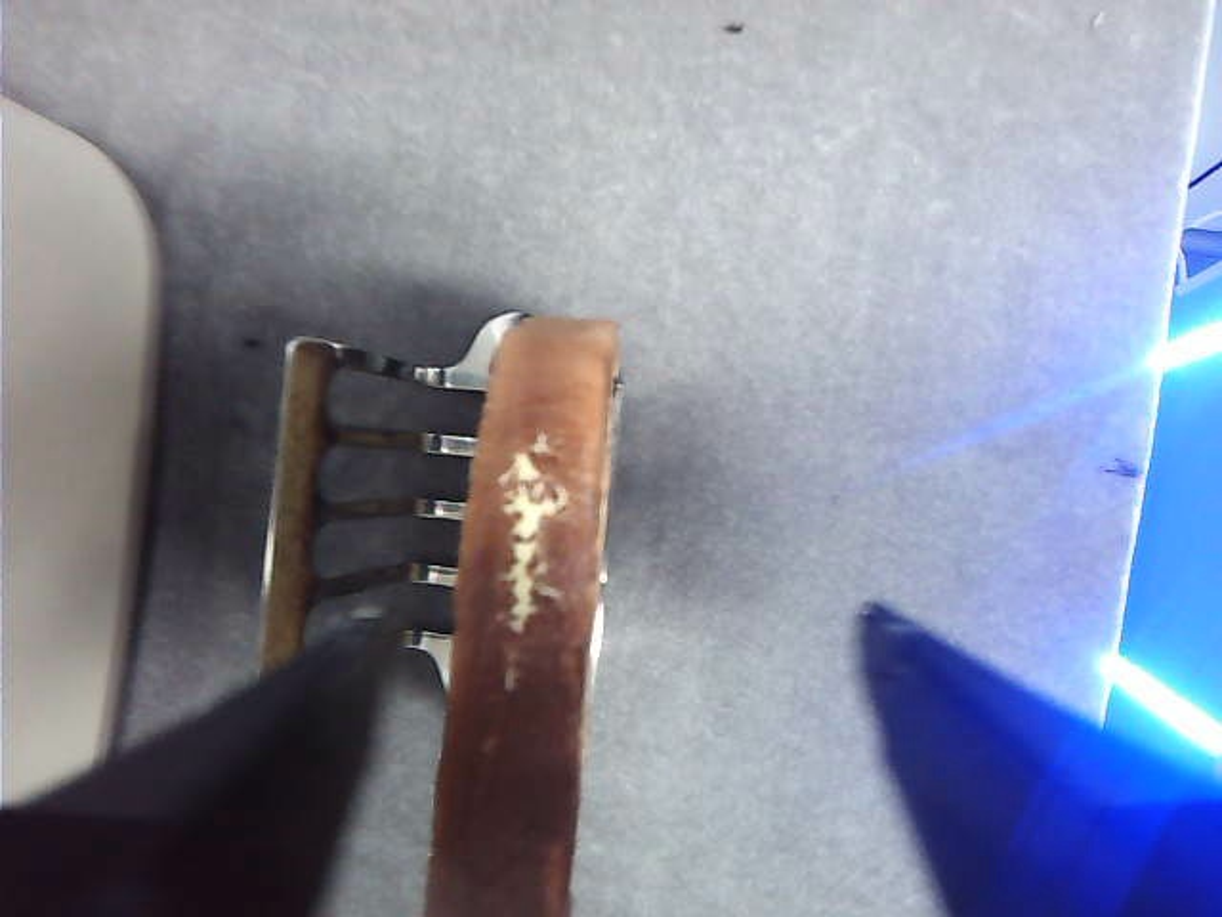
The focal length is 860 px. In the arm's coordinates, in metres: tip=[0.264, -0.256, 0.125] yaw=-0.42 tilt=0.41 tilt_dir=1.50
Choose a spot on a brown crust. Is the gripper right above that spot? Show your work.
Brown crust: at (526, 612)
Where the gripper would land: (624, 635)
Offset right in the image ≈ -0.009 m
Offset up in the image ≈ 0.007 m
Image right, in the arm's axes = (cos(yaw), sin(yaw)) = (cos(-0.42), sin(-0.42)) = (0.913, -0.408)
Image up, in the arm's axes = (-sin(yaw), cos(yaw)) = (0.408, 0.913)
Move = offset right · image right + offset up · image up = -0.009 · (0.913, -0.408) + 0.007 · (0.408, 0.913) = (-0.005, 0.010) m
Target = tip + move = (0.264, -0.256) + (-0.005, 0.010) = (0.259, -0.246) m
Distance to move = √((-0.005)² + 0.010²) = 0.011 m
Lined up (within 0.02 m)? 0.011 < 0.02, so yes
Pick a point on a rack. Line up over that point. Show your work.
Rack: at (294, 490)
Where the gripper would land: (624, 635)
Offset right in the image ≈ -0.101 m
Offset up in the image ≈ 0.023 m
Image right, in the arm's axes = (cos(yaw), sin(yaw)) = (cos(-0.42), sin(-0.42)) = (0.913, -0.408)
Image up, in the arm's axes = (-sin(yaw), cos(yaw)) = (0.408, 0.913)
Move = offset right · image right + offset up · image up = -0.101 · (0.913, -0.408) + 0.023 · (0.408, 0.913) = (-0.083, 0.062) m
Target = tip + move = (0.264, -0.256) + (-0.083, 0.062) = (0.181, -0.194) m
Distance to move = √((-0.083)² + 0.062²) = 0.104 m
Already lined up (within 0.02 m)? 0.104 ≥ 0.02, so no
